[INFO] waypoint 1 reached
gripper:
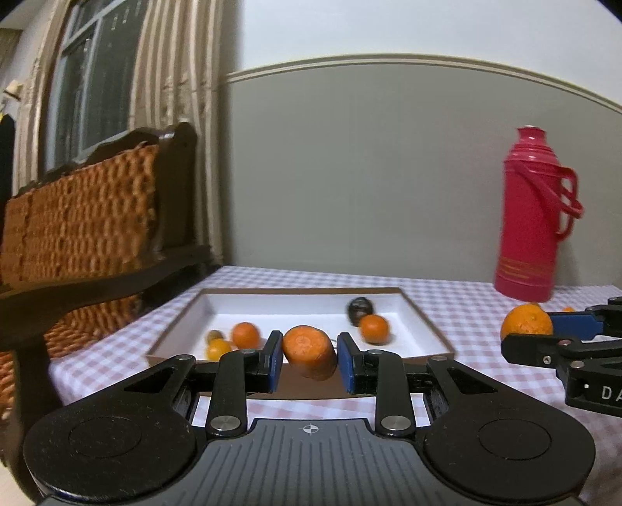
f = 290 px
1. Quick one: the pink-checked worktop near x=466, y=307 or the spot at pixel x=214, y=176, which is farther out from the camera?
The spot at pixel x=214, y=176
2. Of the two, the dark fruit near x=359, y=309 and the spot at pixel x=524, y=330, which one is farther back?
The dark fruit near x=359, y=309
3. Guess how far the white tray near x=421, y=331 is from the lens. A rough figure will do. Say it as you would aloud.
Three hundred sixty-two millimetres
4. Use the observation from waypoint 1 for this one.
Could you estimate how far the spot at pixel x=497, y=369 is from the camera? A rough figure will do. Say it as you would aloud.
Two hundred ninety-three millimetres
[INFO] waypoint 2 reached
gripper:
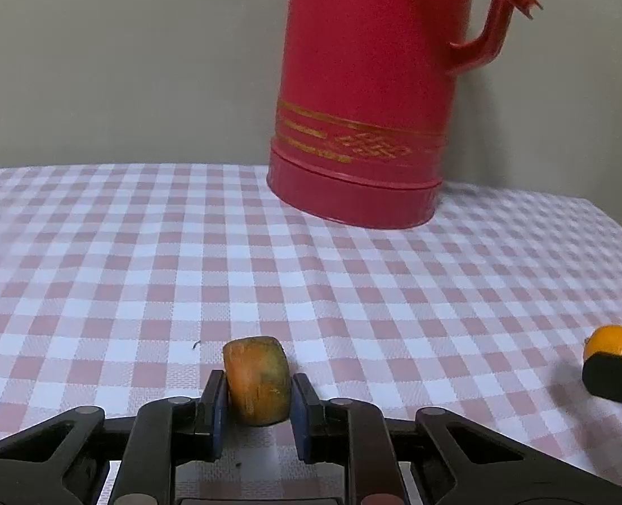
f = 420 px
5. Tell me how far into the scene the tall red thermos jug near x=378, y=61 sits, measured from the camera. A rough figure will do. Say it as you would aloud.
Two hundred sixty-six millimetres
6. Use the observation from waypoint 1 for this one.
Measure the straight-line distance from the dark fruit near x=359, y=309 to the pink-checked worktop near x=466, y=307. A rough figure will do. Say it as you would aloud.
Two hundred thirty-one millimetres
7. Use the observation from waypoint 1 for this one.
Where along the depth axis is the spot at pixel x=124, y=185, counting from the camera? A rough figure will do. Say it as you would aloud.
Six hundred forty millimetres
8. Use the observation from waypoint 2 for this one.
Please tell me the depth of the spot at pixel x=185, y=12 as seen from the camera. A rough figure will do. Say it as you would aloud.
Three hundred forty-nine millimetres
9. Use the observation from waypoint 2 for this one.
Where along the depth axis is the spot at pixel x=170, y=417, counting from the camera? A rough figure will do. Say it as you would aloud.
Eighty-seven millimetres
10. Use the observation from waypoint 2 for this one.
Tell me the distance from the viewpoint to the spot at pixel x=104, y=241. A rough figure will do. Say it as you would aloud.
Two hundred fifty-four millimetres
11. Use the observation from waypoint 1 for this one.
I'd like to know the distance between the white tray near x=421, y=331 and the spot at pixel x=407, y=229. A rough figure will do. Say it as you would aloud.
Three hundred seventy-two millimetres
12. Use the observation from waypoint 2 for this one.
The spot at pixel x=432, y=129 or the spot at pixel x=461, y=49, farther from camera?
The spot at pixel x=432, y=129
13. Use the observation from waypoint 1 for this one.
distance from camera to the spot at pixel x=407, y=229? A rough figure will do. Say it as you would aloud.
Six hundred seventy-six millimetres
